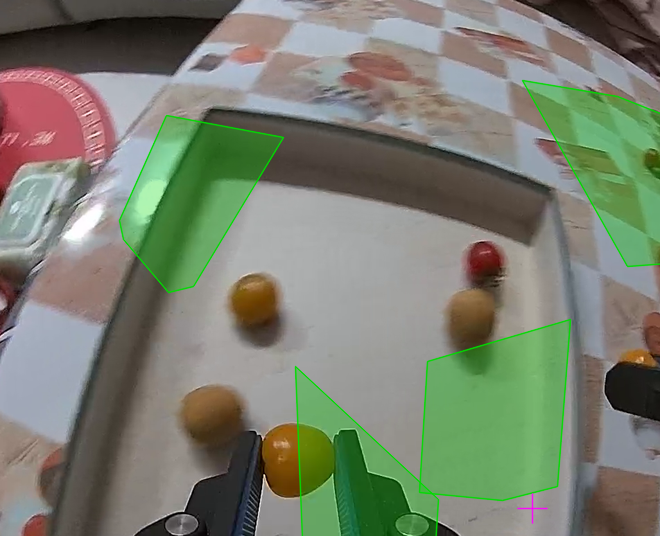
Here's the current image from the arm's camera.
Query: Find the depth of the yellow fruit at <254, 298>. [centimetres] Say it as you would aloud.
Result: Nineteen centimetres.
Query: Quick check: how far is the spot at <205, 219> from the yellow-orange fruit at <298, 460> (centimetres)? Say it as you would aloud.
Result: Sixteen centimetres.
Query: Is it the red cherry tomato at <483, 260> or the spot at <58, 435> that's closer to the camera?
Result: The spot at <58, 435>.
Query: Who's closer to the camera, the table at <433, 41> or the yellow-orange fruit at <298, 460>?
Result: The yellow-orange fruit.
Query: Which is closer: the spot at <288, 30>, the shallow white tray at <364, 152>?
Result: The shallow white tray at <364, 152>.
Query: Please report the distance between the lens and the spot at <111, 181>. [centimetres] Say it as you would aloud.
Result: Twenty-four centimetres.
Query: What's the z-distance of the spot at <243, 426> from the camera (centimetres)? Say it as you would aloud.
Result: Seventeen centimetres.
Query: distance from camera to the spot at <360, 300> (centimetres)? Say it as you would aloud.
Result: Twenty-one centimetres.
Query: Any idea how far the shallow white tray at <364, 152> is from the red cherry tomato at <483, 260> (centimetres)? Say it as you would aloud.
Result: Nine centimetres.
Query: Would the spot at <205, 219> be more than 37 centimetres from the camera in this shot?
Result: No.
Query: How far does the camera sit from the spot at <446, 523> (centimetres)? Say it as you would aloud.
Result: Sixteen centimetres.
